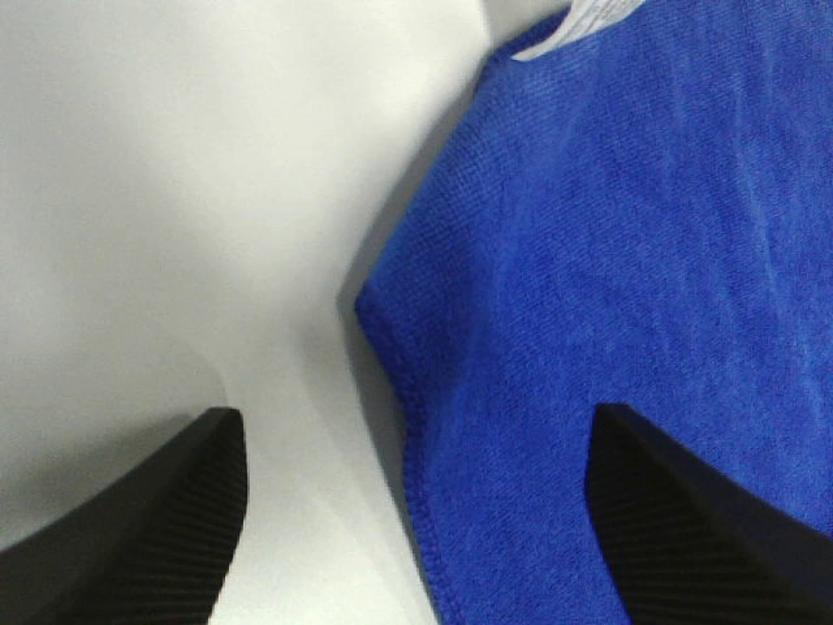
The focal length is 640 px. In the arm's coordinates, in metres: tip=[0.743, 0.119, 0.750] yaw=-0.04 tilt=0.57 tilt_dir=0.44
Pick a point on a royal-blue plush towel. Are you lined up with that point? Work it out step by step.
Royal-blue plush towel: at (614, 237)
Where the gripper would land: (358, 416)
Offset right in the image ≈ 0.077 m
Offset up in the image ≈ 0.039 m
Image right, in the arm's axes = (cos(yaw), sin(yaw)) = (cos(-0.04), sin(-0.04)) = (0.999, -0.040)
Image up, in the arm's axes = (-sin(yaw), cos(yaw)) = (0.040, 0.999)
Move = offset right · image right + offset up · image up = 0.077 · (0.999, -0.040) + 0.039 · (0.040, 0.999) = (0.078, 0.036) m
Target = tip + move = (0.743, 0.119) + (0.078, 0.036) = (0.821, 0.155) m
Distance to move = √(0.078² + 0.036²) = 0.086 m
Lined up (within 0.02 m)? 0.086 ≥ 0.02, so no
